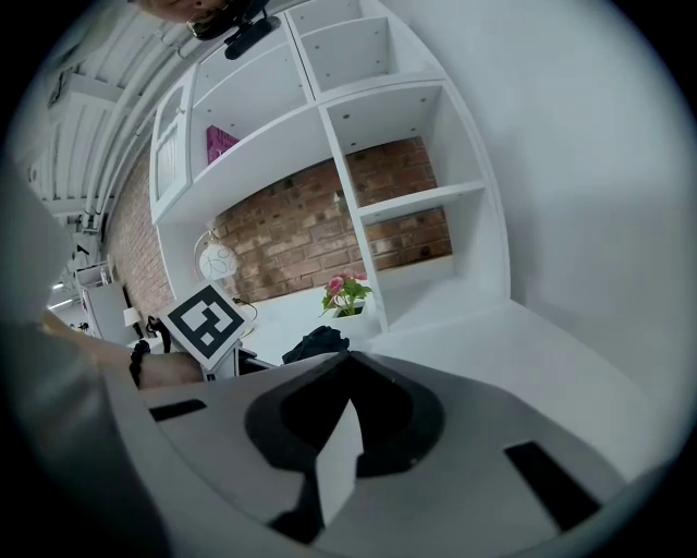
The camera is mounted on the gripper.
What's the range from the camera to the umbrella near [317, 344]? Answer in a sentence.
Measured from the camera, the umbrella near [317, 344] is 24.0 centimetres away.
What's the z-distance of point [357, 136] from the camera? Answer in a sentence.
The camera is separated from point [357, 136] by 38.5 centimetres.
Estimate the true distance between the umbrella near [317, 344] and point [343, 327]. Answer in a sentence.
Measured point to point, the umbrella near [317, 344] and point [343, 327] are 9.7 centimetres apart.
